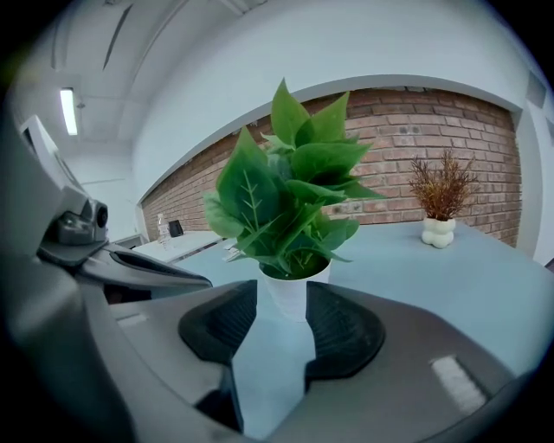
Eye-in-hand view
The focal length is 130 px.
**In this picture, how far from the camera is the point at (290, 203)? Roughly is fine. Answer in a sentence.**
From the viewpoint of this photo, the point at (290, 203) is 14cm away.

**white pot visible? Answer yes or no.**
yes

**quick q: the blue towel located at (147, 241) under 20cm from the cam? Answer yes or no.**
There isn't a blue towel in this view.

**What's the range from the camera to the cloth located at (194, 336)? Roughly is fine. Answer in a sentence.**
I'd need a view that shows the cloth, and this one doesn't.

